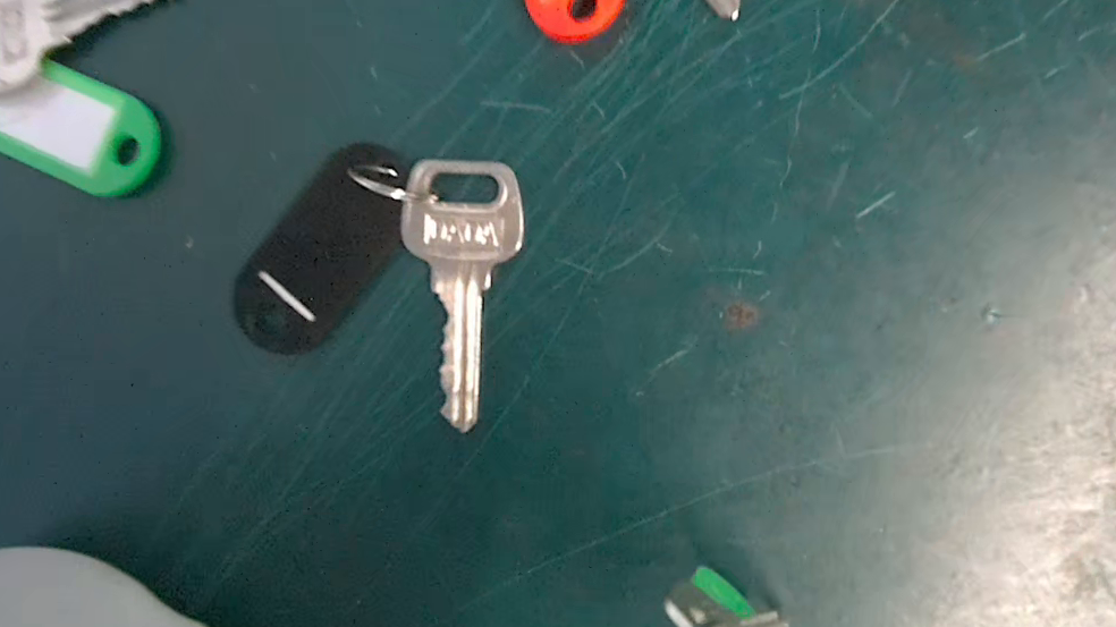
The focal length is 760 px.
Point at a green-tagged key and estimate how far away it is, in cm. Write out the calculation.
Position in the image: (66, 125)
Edge pixels: (1, 94), (155, 165)
Size in pixels = sqrt((155 - 1)^2 + (165 - 94)^2) = 170 px
Real size: about 3.9 cm
Depth = focal length * real size / size in pixels = 760 * 3.9 / 170 = 17.4 cm
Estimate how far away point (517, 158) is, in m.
0.16
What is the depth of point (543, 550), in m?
0.16
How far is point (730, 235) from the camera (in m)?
0.16
